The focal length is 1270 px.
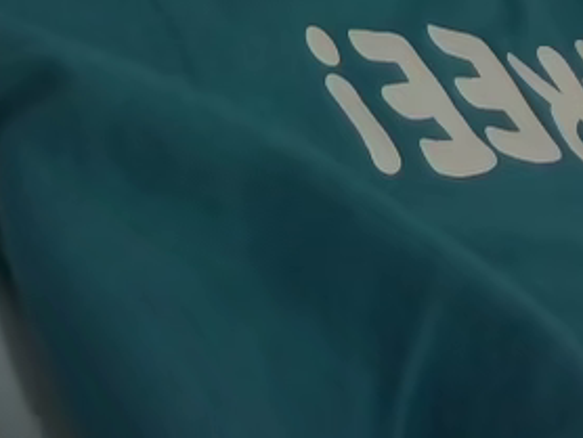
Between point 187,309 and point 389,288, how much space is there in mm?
45

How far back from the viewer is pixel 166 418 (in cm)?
21.8

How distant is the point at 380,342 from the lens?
0.26 m

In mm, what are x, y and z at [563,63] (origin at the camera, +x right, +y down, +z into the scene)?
(93, -54, 453)

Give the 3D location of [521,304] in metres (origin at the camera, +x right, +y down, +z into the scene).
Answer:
(0.045, 0.017, 0.265)

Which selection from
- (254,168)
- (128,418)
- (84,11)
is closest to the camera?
(128,418)

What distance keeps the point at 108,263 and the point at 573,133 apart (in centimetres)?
23.8

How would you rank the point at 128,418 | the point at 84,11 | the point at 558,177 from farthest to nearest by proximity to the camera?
the point at 558,177, the point at 84,11, the point at 128,418

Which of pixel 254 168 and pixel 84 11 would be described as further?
pixel 84 11

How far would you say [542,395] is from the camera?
0.866 feet

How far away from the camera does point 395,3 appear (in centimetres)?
40.7

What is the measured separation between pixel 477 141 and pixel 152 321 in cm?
18.0

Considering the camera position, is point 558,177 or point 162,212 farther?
point 558,177

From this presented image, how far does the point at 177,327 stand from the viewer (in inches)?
9.07

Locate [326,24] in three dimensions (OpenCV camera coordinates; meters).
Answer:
(0.010, -0.057, 0.371)

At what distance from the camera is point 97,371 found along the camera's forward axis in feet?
0.72

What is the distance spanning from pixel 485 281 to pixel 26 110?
0.321ft

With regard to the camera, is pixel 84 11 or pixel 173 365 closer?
pixel 173 365

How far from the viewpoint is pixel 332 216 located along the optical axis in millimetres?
257

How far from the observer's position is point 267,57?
1.114ft

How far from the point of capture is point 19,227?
8.87 inches

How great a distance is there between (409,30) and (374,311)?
163mm
